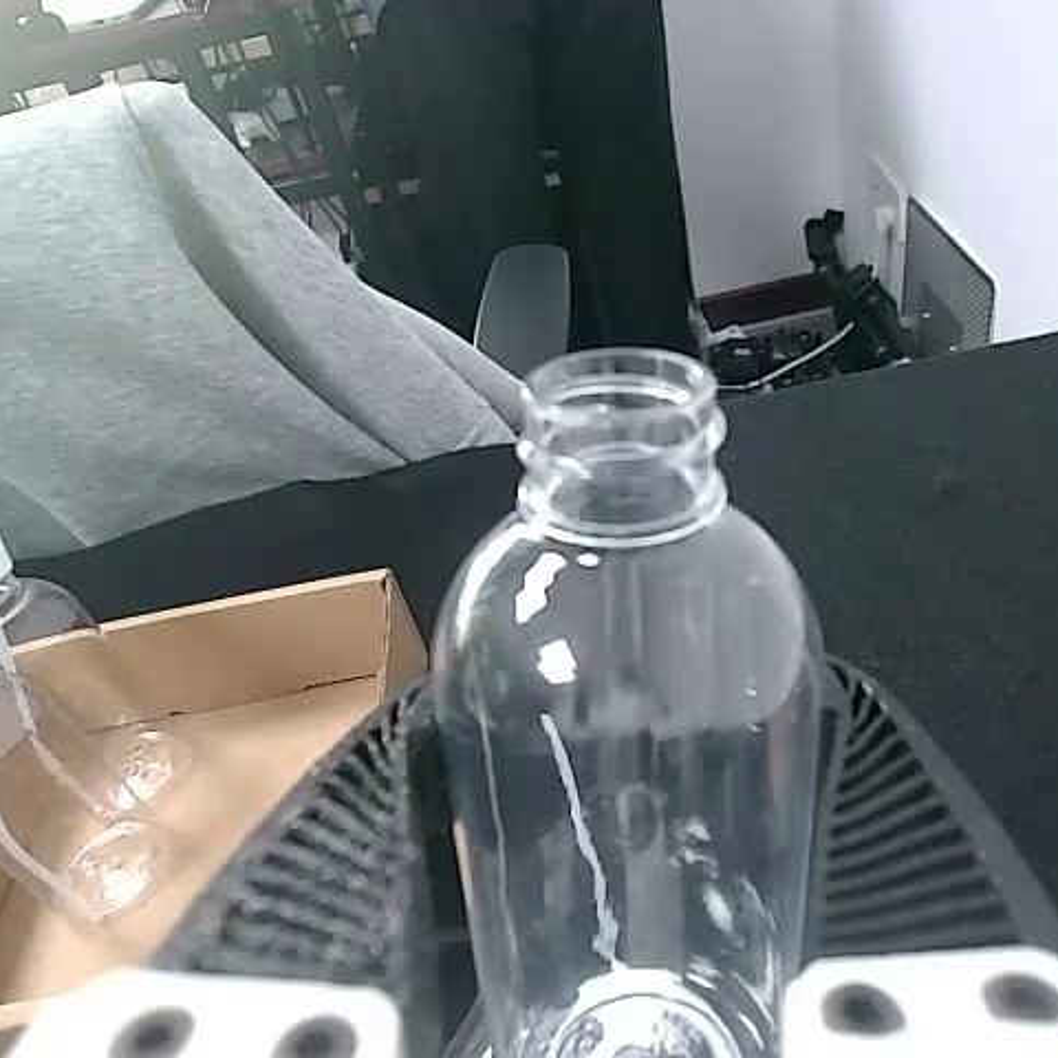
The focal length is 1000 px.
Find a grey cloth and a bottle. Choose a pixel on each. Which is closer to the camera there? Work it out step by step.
Grey cloth: at (175, 353), depth ≈ 40.5 cm
Bottle: at (631, 673), depth ≈ 10.2 cm
Depths: 10.2 < 40.5
Closer to the camera: bottle
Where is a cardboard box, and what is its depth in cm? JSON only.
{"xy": [263, 677], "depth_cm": 39.7}
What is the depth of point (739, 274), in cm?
143.9
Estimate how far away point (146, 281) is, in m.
0.38
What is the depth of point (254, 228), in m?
0.39
